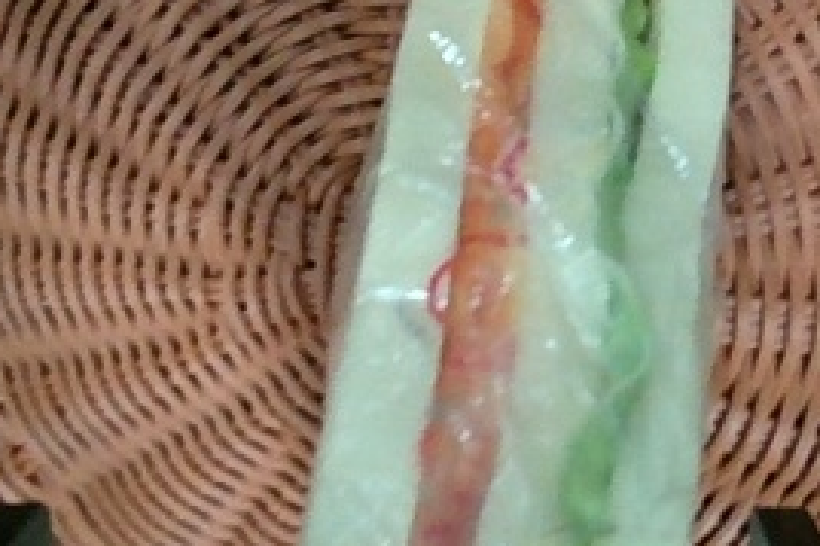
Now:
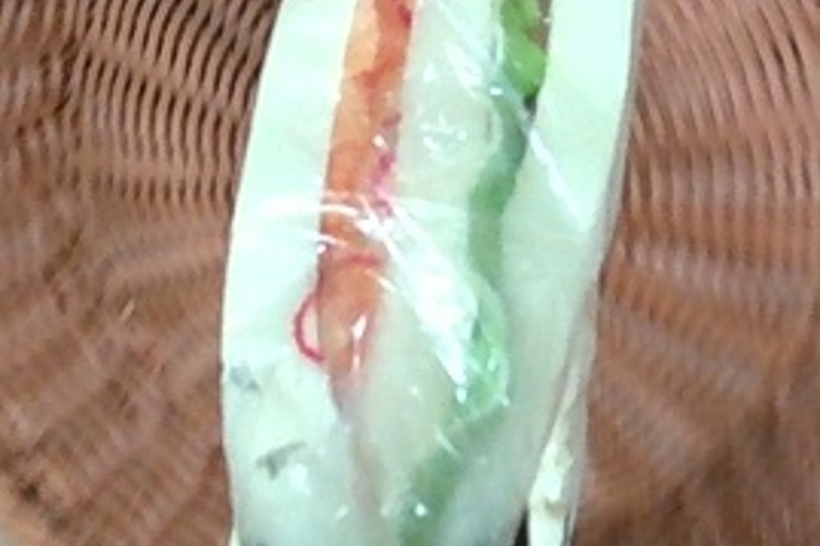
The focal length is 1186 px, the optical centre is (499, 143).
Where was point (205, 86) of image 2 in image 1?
[119, 126]
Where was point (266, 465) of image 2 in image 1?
moved
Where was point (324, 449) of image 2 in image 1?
moved
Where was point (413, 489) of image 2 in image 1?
moved
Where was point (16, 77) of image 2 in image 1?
out of view
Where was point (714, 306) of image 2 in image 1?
[765, 474]
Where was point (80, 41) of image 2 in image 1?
out of view
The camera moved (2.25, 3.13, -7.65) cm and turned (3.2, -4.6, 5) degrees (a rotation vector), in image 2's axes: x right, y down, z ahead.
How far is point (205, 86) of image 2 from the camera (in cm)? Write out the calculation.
In image 1: (119, 126)
Lens distortion: small
Without the rotation = (119, 126) rotated by (-3.2, 4.6, -5) degrees = (224, 220)
Disparity in y = 220 - 86 = 134 px
Pixels from centre = 220 - 143 = 77 px
Depth = (focal length * move down - pixels from centre * move ahead) / disparity = (1186 * 3.13 - 77 * (-7.65)) / 134 = (3712.18 - (-589.05)) / 134 = 4301.23 / 134 = 32.1 cm
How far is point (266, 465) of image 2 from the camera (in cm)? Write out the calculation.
In image 1: it moved, so can't triangulate
Depth by eye: about 12.5 cm
